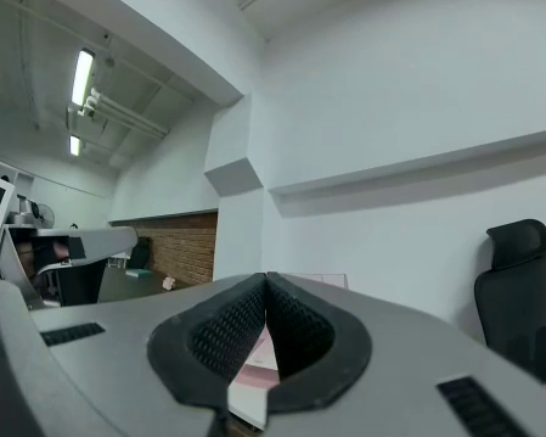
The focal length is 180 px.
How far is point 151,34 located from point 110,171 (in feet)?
19.523

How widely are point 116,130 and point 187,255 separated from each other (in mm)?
3403

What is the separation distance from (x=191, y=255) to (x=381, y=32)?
95.18 inches

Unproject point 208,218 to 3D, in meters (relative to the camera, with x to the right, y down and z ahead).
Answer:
(-0.601, 0.011, 1.669)

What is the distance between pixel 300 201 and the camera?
1130 millimetres

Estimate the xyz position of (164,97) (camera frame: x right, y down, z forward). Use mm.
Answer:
(-1649, -1755, 2113)

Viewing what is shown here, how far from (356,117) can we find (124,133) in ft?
14.241

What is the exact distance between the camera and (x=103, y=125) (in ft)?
8.193

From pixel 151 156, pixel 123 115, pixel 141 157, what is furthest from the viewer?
pixel 141 157

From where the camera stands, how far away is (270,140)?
113.2 cm

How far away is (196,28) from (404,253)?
1.744 metres

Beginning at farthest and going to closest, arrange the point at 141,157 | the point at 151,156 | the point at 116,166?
the point at 116,166 > the point at 141,157 > the point at 151,156

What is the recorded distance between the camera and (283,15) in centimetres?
109.6

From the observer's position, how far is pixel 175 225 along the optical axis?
2012 millimetres

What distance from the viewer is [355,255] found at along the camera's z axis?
0.910 m

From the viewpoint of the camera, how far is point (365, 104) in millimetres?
792

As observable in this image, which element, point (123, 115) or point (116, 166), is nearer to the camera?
point (123, 115)

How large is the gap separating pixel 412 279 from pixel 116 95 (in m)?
4.245

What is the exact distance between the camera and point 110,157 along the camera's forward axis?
3889 millimetres

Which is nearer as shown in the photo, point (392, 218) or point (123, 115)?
point (392, 218)

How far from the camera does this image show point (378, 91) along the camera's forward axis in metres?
0.750

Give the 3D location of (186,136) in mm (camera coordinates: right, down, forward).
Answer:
(-1110, -1010, 2034)

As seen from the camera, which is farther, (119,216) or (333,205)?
(119,216)
